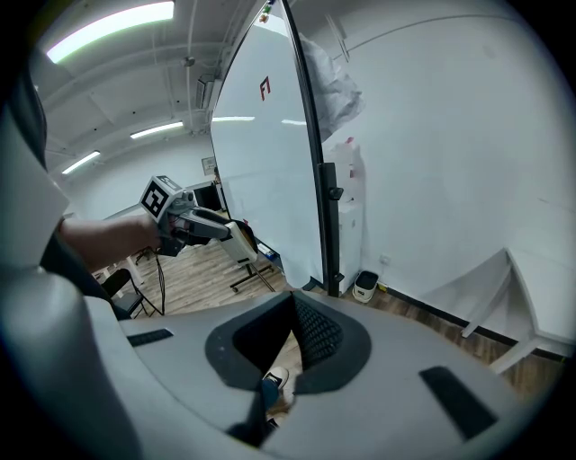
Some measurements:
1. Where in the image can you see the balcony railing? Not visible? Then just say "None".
None
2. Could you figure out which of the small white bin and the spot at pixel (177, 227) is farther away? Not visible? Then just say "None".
The small white bin.
